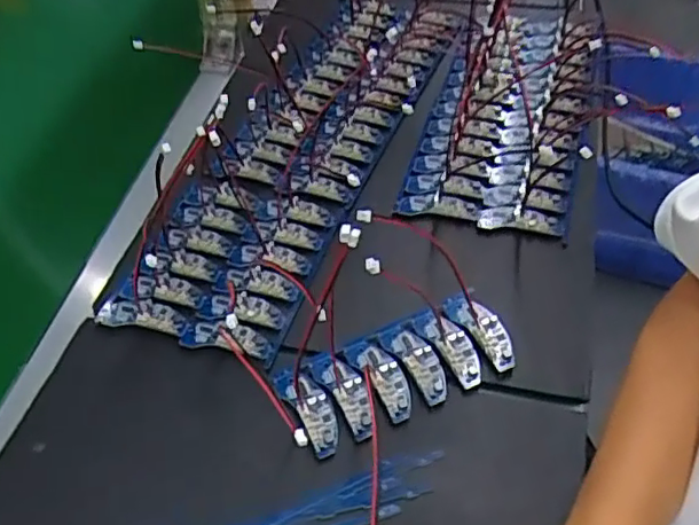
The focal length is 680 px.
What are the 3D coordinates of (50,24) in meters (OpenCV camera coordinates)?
(-0.534, -0.426, 1.220)

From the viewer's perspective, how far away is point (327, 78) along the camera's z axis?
683 mm

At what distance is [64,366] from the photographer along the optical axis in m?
0.485

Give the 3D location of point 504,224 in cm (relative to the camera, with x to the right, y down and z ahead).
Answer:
(12.4, -3.1, 54.5)

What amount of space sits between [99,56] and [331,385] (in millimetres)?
1110

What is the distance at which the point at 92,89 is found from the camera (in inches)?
43.04

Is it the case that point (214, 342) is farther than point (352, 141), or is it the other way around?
point (352, 141)

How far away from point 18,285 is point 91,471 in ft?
2.128

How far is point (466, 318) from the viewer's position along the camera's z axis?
0.492 meters

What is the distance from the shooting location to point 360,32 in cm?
70.3

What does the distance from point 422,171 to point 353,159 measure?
6.1 cm

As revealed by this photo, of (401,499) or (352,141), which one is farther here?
(352,141)

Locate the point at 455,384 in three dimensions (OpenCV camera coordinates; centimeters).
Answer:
(7.1, 8.1, 45.5)

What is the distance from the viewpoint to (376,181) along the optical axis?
0.599 meters

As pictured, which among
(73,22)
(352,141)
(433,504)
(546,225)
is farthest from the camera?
(73,22)

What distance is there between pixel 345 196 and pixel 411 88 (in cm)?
16.3

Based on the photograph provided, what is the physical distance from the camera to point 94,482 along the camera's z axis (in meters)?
0.425

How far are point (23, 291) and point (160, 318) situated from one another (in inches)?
23.80

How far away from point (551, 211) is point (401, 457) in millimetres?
235

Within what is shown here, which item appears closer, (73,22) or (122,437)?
(122,437)

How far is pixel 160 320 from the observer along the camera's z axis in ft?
1.624

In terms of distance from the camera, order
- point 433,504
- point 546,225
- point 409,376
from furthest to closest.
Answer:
point 546,225 → point 409,376 → point 433,504

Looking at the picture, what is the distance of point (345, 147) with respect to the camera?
60.9 centimetres
